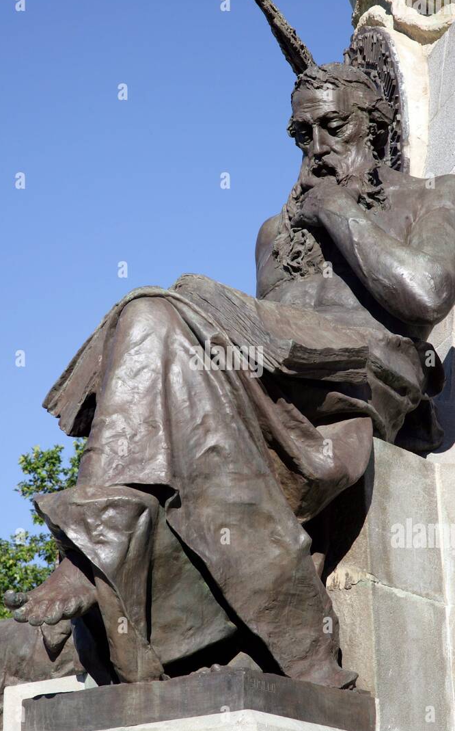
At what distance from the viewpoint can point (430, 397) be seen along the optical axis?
22.5 ft

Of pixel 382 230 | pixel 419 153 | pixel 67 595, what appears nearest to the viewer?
pixel 67 595

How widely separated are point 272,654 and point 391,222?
89.9 inches

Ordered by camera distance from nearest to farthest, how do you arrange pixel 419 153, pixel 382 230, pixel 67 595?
pixel 67 595 < pixel 382 230 < pixel 419 153

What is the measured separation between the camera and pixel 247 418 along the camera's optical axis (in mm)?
5579

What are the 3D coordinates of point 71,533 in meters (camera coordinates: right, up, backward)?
(-0.56, -0.60, -5.17)

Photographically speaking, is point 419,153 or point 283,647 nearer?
point 283,647

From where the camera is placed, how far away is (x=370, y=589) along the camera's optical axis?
5884mm

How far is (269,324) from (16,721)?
212 centimetres

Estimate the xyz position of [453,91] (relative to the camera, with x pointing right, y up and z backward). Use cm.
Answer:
(127, 154, -820)

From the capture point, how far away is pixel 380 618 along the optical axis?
5866 mm

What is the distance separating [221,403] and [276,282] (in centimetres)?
161

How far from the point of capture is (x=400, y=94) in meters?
8.48

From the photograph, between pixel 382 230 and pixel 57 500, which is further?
pixel 382 230

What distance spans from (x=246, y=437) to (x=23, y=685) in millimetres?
1867

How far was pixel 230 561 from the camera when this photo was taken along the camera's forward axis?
5414 millimetres

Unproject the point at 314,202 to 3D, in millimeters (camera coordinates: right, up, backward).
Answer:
(400, 747, -6683)

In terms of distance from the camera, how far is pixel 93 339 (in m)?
5.87

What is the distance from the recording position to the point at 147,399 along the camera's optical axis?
551 cm

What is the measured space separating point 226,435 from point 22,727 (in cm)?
134

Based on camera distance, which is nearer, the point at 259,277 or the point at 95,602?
the point at 95,602

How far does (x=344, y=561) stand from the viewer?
19.6 feet

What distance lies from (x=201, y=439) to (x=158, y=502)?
29 cm
